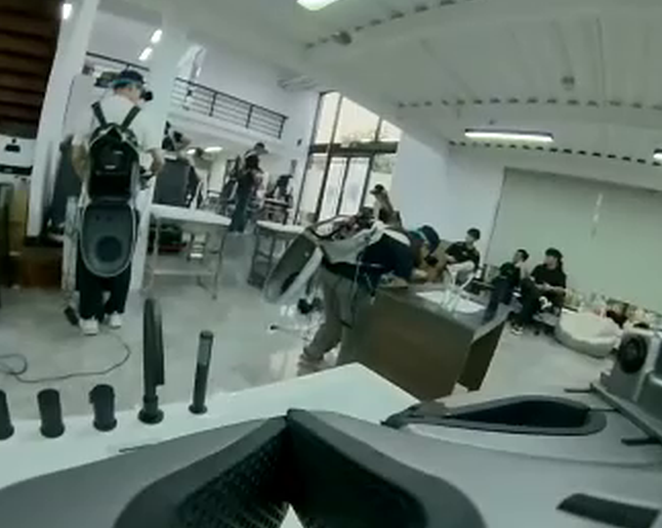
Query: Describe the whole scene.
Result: This is a wide view of a bright indoor workspace with white walls, a shiny floor and tall windows at the back. Several people are standing, bending over furniture or sitting, and some of them wear bulky gear on their backs. Dark and grey equipment fills the bottom of the picture.
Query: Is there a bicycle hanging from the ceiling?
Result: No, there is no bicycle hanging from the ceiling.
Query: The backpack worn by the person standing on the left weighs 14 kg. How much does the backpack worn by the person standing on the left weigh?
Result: It weighs 14 kg.
Query: How far does the camera sit from the point @ (50, 410)?
Result: about 0.38 meters
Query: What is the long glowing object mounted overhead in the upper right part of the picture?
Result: It is a ceiling light.
